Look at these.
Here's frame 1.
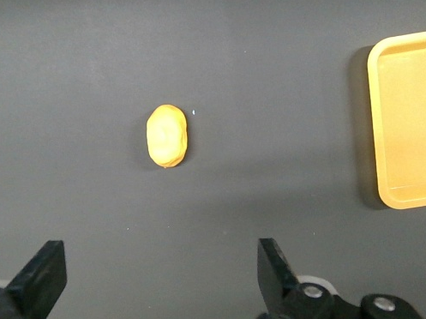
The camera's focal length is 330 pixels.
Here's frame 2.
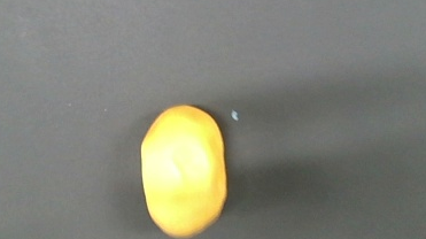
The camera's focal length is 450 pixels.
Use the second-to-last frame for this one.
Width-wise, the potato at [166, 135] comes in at 6.1 cm.
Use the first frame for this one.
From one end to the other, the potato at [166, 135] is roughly 9.2 cm.
